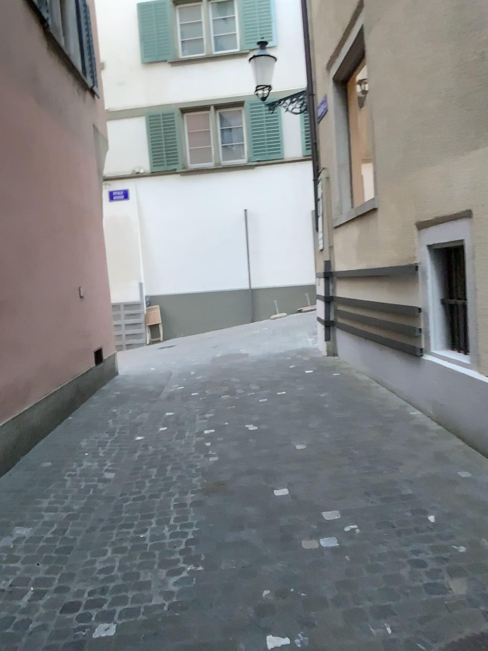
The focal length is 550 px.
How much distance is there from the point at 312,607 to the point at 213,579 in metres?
0.51

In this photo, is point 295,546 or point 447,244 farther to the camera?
point 447,244

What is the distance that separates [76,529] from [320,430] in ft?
7.25

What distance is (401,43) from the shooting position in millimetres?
4703

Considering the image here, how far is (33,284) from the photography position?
4887 mm

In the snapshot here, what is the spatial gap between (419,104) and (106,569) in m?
4.03

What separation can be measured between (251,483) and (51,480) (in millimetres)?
1482

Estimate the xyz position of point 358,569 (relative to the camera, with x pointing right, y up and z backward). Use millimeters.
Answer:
(533, -1160, -2527)

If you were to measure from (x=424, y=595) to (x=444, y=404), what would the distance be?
2251mm

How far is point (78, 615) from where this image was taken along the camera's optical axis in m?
2.40

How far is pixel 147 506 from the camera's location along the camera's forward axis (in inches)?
138

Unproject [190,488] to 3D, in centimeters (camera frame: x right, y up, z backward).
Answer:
(-36, -116, -372)

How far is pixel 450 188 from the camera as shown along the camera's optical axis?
402cm

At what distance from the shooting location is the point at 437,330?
15.7 feet

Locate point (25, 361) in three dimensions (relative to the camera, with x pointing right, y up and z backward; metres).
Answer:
(-1.86, -0.36, -4.67)

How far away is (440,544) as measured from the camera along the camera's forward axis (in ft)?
8.75

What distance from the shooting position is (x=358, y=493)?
3328 millimetres

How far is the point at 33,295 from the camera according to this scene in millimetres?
4875

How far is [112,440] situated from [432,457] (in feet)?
8.94
